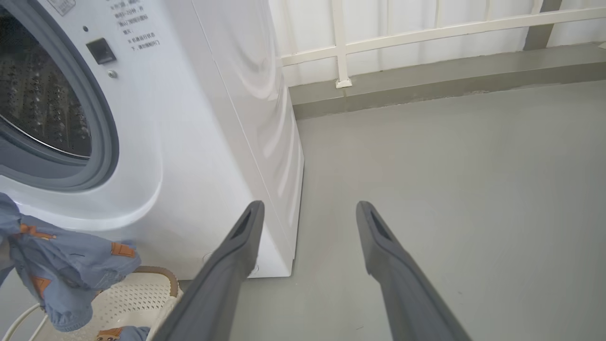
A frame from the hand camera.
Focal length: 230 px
What depth does the camera see the spot at (267, 176) at? Use cm.
=> 37.9 centimeters
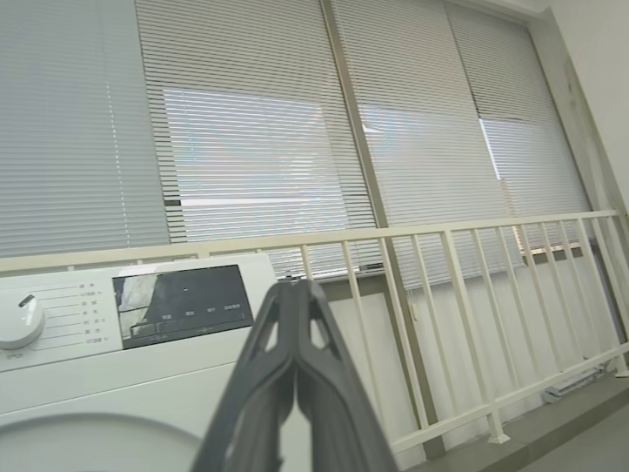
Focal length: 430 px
What depth does the camera see the spot at (376, 64) at? Use cm.
=> 194.9 centimeters
